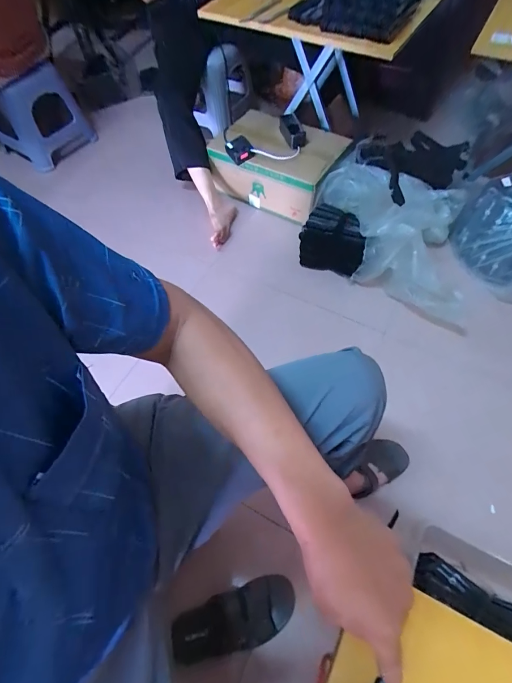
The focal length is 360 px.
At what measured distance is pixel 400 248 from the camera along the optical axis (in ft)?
3.32

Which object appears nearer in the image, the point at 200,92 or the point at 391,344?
the point at 391,344

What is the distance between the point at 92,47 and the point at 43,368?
92.15 inches

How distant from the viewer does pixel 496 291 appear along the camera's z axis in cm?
108.6

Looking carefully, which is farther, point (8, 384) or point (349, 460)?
point (349, 460)

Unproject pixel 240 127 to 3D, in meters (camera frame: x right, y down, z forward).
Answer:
(-0.056, -0.768, 1.294)

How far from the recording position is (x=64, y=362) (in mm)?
250

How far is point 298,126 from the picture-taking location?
125.1 cm

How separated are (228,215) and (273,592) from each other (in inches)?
44.85

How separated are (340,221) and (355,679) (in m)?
1.05

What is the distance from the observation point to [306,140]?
1.20 metres

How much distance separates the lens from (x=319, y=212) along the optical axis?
45.07 inches

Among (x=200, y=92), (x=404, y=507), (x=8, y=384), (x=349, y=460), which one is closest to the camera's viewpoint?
(x=8, y=384)

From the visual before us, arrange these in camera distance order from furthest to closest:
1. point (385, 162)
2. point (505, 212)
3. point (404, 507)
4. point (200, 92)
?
point (200, 92)
point (385, 162)
point (505, 212)
point (404, 507)

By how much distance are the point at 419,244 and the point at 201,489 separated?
0.89m

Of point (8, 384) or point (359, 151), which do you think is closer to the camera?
point (8, 384)

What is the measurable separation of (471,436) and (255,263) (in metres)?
0.79

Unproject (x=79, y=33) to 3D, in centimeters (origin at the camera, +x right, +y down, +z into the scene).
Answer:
(-88.6, -154.3, 180.2)

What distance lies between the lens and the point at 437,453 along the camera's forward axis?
909 mm

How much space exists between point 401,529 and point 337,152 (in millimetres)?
1141

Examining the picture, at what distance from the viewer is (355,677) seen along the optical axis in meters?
0.32

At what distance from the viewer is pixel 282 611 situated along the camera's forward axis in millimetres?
711

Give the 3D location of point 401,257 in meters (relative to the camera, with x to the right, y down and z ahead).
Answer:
(0.413, -0.239, 1.025)
